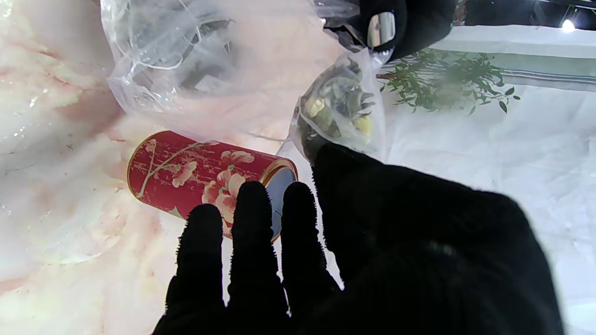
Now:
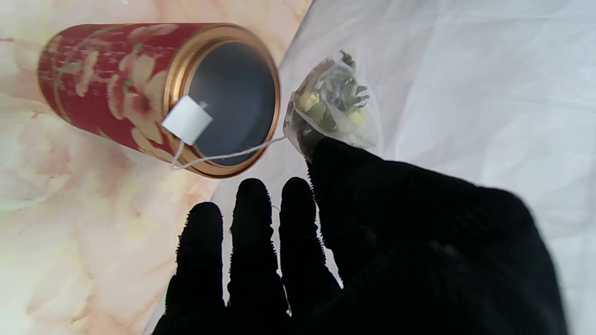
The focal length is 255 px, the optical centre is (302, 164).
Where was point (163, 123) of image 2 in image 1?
hidden
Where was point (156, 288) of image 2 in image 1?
out of view
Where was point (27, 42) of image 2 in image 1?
[131, 142]
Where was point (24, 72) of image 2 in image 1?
[123, 161]
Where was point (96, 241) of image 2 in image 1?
[117, 296]
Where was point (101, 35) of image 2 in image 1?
[196, 149]
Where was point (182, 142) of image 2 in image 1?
hidden
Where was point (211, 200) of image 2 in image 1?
hidden
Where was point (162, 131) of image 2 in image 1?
hidden
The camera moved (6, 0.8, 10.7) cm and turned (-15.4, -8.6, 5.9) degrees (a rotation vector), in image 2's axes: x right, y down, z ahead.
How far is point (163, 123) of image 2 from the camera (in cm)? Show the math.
Match in image 1: hidden, so can't triangulate
Estimated depth ~ 13.2 cm
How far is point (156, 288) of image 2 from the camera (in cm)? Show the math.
Match in image 1: out of view, so can't triangulate
Estimated depth ~ 36.3 cm
